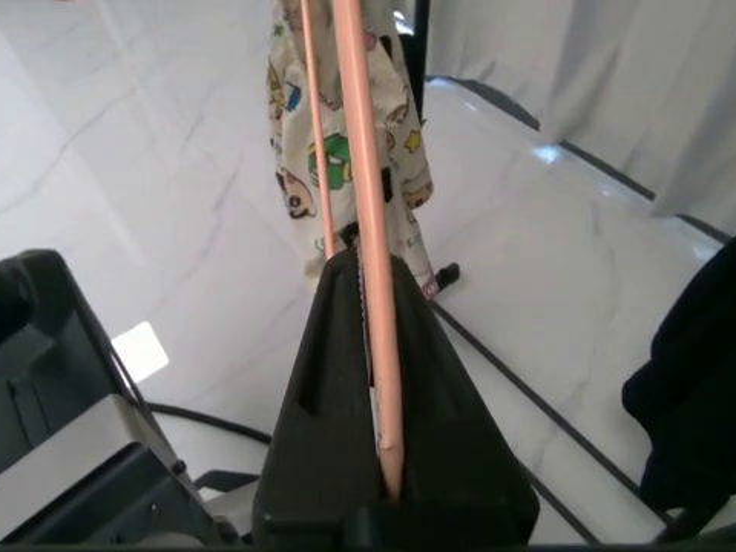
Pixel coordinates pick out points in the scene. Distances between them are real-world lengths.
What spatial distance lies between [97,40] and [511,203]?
6.576 feet

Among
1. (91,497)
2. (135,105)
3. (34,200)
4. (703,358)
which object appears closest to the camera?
(91,497)

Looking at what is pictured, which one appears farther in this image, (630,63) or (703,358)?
(630,63)

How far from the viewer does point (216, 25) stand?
219.5cm

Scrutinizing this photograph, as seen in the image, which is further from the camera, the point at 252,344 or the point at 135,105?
the point at 135,105

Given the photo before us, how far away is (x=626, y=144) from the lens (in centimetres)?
147.7

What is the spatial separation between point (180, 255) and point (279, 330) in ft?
1.349

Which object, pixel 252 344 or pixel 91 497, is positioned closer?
pixel 91 497

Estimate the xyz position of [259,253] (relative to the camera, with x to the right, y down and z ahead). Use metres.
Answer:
(-0.315, -0.064, 1.424)

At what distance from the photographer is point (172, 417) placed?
114.9 cm

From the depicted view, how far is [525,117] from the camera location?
168.4 cm

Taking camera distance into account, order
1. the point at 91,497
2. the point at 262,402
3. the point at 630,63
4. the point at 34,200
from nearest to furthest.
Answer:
1. the point at 91,497
2. the point at 262,402
3. the point at 630,63
4. the point at 34,200

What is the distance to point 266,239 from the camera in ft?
4.774

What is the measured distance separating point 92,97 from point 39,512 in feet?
6.574

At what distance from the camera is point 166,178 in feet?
5.316

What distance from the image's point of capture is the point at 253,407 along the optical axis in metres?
1.162

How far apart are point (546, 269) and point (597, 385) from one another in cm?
33.1

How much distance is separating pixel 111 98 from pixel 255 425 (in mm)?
1516

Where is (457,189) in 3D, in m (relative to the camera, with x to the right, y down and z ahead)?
(0.269, -0.263, 1.546)

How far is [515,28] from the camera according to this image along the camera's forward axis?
1578 mm

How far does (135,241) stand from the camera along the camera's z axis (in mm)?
1463

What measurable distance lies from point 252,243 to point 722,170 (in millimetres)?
1233

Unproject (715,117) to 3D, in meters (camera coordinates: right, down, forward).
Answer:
(0.797, -0.366, 1.218)
